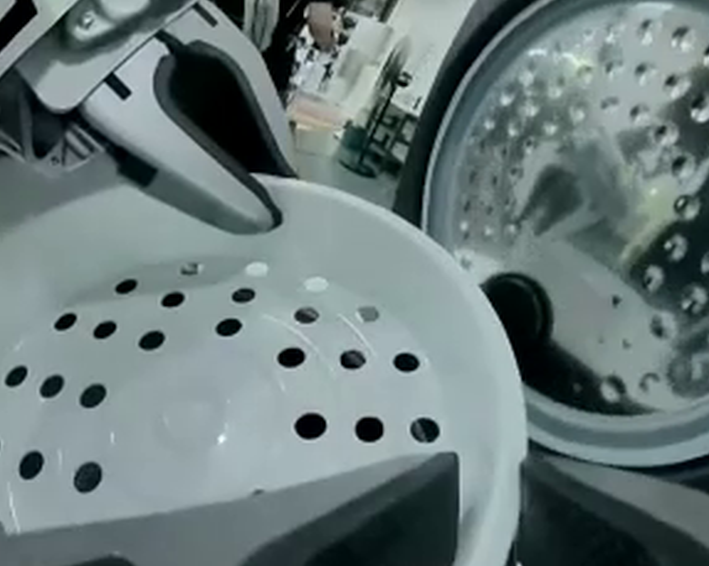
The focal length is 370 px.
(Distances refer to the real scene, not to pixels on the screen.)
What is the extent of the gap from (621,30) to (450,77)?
106mm

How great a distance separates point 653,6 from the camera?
10.7 cm

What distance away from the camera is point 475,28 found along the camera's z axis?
18.6cm

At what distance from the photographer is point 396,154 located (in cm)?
432.1

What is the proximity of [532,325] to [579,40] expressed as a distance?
151mm

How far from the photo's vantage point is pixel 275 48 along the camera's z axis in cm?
118.5

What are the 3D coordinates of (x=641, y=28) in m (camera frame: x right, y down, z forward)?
(0.120, -0.121, 0.114)

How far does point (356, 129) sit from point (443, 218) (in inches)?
169.78

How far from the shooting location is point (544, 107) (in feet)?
0.535

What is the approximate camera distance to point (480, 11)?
0.601 ft

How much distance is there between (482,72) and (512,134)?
0.047m

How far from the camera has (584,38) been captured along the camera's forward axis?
140mm

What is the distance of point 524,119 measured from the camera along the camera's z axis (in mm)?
175

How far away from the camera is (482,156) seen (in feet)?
0.665

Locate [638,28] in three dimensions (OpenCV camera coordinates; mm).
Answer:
(119, -121, 115)

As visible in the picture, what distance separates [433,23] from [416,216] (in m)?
5.070

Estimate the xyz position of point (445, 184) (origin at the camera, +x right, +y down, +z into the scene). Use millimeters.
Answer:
(55, -63, 227)
